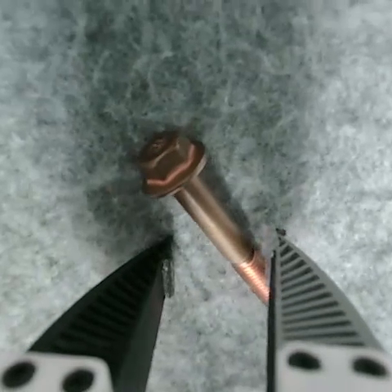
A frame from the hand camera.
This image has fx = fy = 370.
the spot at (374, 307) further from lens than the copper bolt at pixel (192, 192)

Yes.

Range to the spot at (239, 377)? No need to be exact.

Approx. 15 centimetres.

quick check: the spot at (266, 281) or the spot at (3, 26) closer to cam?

The spot at (3, 26).

